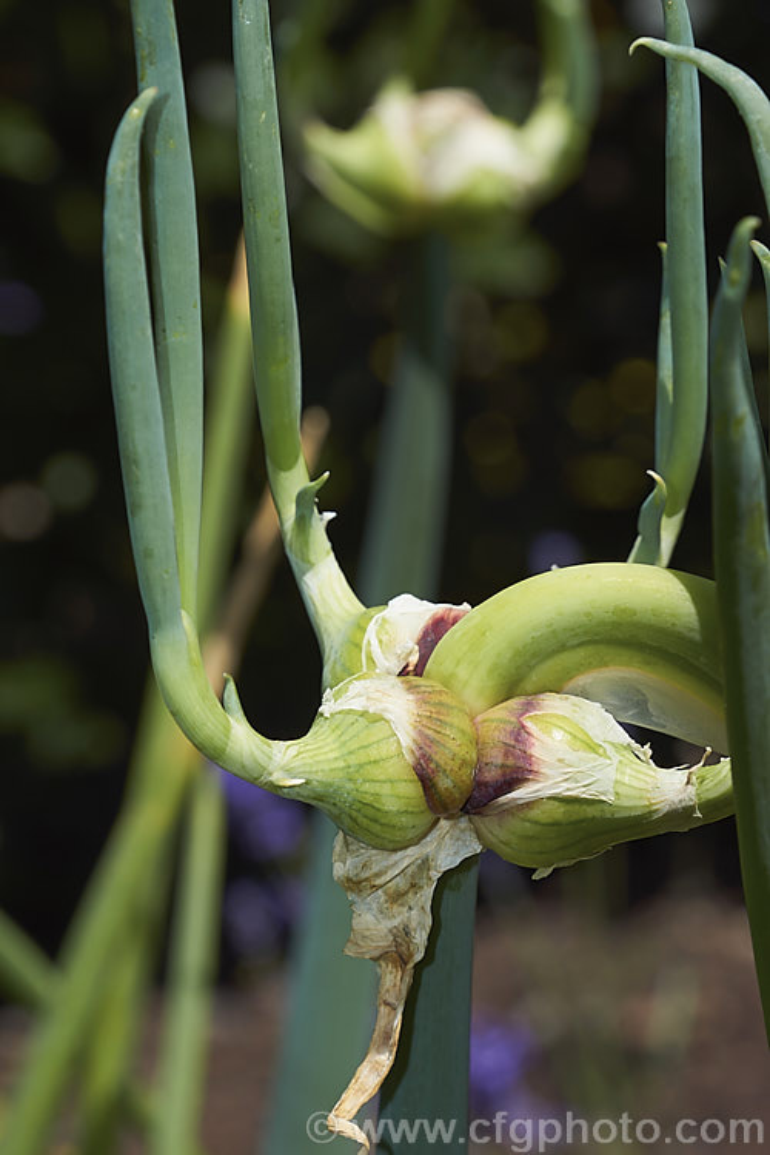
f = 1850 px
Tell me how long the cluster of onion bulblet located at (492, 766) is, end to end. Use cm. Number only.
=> 5.3
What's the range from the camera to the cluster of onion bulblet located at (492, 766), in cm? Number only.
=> 23.3
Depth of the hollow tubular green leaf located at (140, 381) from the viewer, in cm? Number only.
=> 22.6
